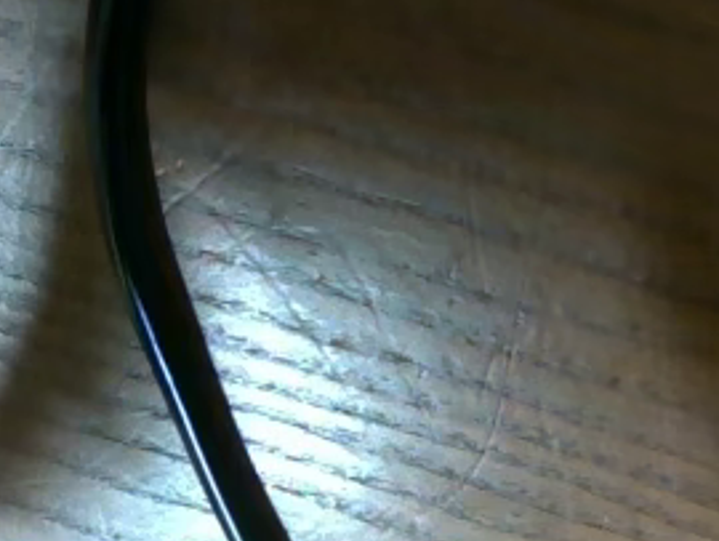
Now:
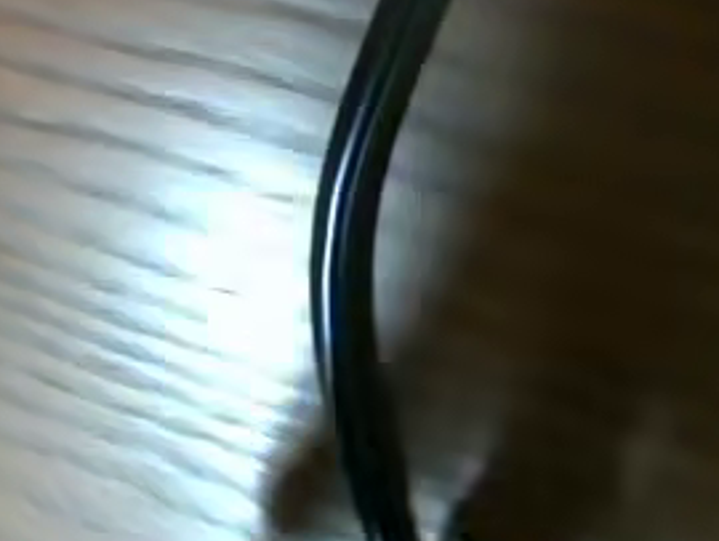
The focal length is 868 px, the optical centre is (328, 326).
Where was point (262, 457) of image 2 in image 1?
out of view
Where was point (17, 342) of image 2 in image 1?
out of view
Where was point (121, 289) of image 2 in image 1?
out of view
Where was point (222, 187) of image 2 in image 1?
out of view
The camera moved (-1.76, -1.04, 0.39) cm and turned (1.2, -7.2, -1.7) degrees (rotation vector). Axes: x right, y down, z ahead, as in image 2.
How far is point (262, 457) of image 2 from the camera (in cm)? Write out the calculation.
Same point in image 1: out of view, so can't triangulate
Depth by eye ≈ 9.6 cm
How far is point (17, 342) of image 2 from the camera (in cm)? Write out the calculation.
Same point in image 1: out of view, so can't triangulate
Depth by eye ≈ 9.8 cm
